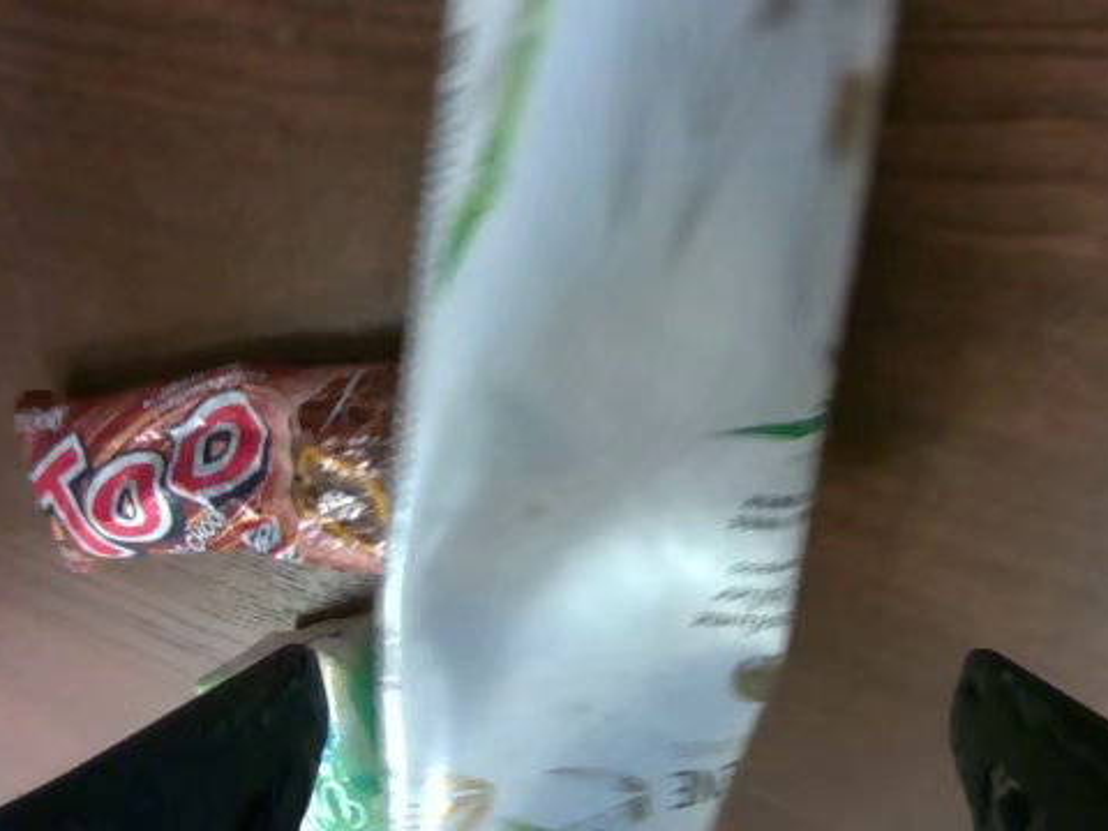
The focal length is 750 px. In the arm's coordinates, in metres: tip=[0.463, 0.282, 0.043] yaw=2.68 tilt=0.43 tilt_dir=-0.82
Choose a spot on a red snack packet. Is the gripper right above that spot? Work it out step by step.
Red snack packet: at (229, 460)
Spot straight below the gripper: (678, 624)
Error right in the picture ≈ -0.111 m
Error up in the picture ≈ 0.004 m
Picture right, in the arm's axes = (cos(yaw), sin(yaw)) = (cos(2.68), sin(2.68)) = (-0.895, 0.445)
Picture up, in the arm's axes = (-sin(yaw), cos(yaw)) = (-0.445, -0.895)
Move = error right × picture right + error up × picture up = -0.111 × (-0.895, 0.445) + 0.004 × (-0.445, -0.895) = (0.098, -0.053) m
New position = tip + move = (0.463, 0.282) + (0.098, -0.053) = (0.561, 0.229) m
Distance to move = √(0.098² + (-0.053)²) = 0.111 m
Lined up (within 0.02 m)? 0.111 ≥ 0.02, so no
